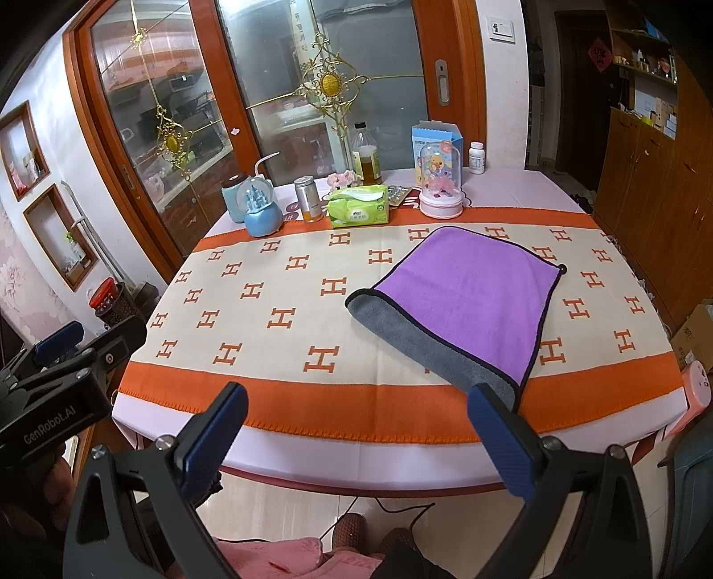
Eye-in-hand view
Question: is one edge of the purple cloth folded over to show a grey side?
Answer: Yes, the near-left edge is.

Question: How far are pixel (568, 340) and the towel @ (468, 285) from each other in centimetres? Number only.
Answer: 20.0

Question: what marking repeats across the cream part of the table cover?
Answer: It has a repeated H-shaped motif in an orange-brown colour.

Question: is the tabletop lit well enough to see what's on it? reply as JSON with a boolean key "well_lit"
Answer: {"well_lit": true}

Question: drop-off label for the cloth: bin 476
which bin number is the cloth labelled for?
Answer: The cloth is labelled for bin 476.

